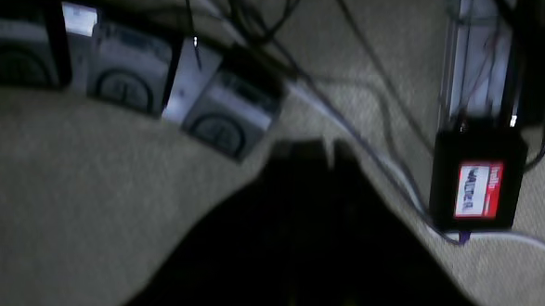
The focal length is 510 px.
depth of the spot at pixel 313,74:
0.629 meters
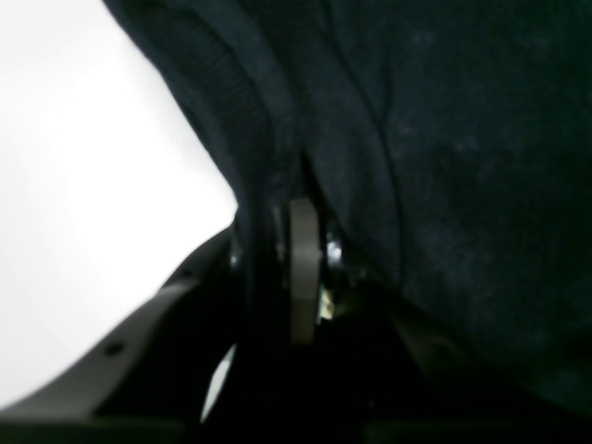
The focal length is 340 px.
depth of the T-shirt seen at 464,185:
0.140 meters
